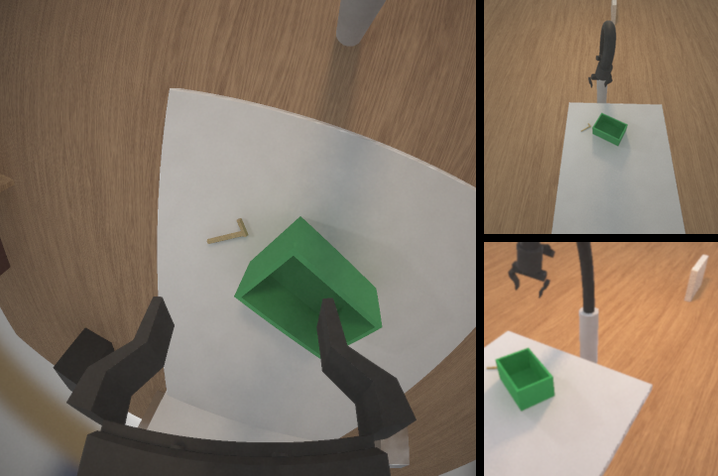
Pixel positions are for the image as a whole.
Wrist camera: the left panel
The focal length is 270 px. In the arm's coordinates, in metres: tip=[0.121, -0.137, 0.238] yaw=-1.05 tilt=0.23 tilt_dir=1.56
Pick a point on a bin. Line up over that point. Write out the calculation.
Bin: at (304, 292)
Spot straight below the gripper: (298, 168)
Offset right in the picture ≈ 0.020 m
Offset up in the picture ≈ -0.206 m
Picture right, in the arm's axes = (cos(yaw), sin(yaw)) = (cos(-1.05), sin(-1.05)) = (0.498, -0.867)
Picture up, in the arm's axes = (-sin(yaw), cos(yaw)) = (0.867, 0.498)
Move = offset right × picture right + offset up × picture up = 0.020 × (0.498, -0.867) + (-0.206) × (0.867, 0.498) = (-0.169, -0.120) m
New position = tip + move = (0.121, -0.137) + (-0.169, -0.120) = (-0.048, -0.257) m
Distance to move = √((-0.169)² + (-0.120)²) = 0.207 m
Lined up before the move (within 0.02 m)? 0.207 ≥ 0.02, so no
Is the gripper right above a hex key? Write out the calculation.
Hex key: at (231, 235)
Spot straight below the gripper: (298, 168)
Offset right in the picture ≈ -0.098 m
Offset up in the picture ≈ -0.108 m
Picture right, in the arm's axes = (cos(yaw), sin(yaw)) = (cos(-1.05), sin(-1.05)) = (0.498, -0.867)
Picture up, in the arm's axes = (-sin(yaw), cos(yaw)) = (0.867, 0.498)
Move = offset right × picture right + offset up × picture up = -0.098 × (0.498, -0.867) + (-0.108) × (0.867, 0.498) = (-0.142, 0.031) m
New position = tip + move = (0.121, -0.137) + (-0.142, 0.031) = (-0.021, -0.106) m
Distance to move = √((-0.142)² + 0.031²) = 0.145 m
Lined up (within 0.02 m)? 0.145 ≥ 0.02, so no
